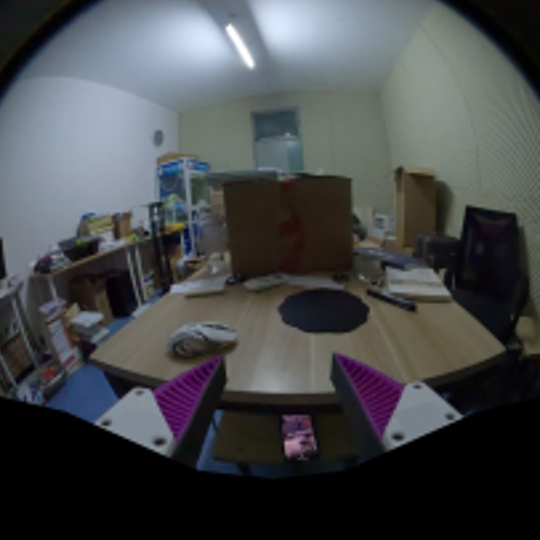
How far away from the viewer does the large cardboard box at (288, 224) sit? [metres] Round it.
About 0.72 m.
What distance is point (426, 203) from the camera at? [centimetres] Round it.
About 185 cm.
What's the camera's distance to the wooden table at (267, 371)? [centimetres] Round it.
About 32 cm.
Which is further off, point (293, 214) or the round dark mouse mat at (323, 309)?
Point (293, 214).
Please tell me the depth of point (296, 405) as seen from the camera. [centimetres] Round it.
About 28 cm.
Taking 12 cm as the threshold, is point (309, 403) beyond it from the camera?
Yep.
